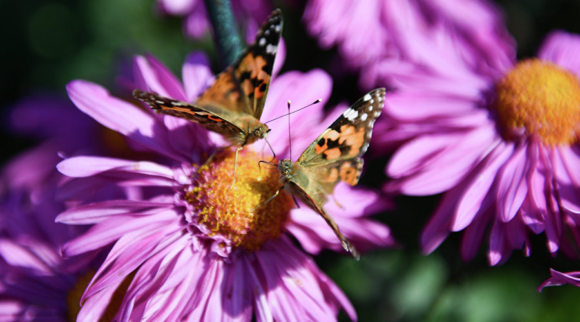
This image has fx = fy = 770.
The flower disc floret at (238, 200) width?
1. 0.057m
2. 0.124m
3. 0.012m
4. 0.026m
4
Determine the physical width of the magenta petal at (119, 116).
0.007m
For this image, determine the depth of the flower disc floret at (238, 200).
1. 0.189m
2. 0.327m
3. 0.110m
1
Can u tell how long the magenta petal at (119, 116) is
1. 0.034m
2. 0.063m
1
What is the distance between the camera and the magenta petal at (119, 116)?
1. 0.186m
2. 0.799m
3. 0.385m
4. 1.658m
1
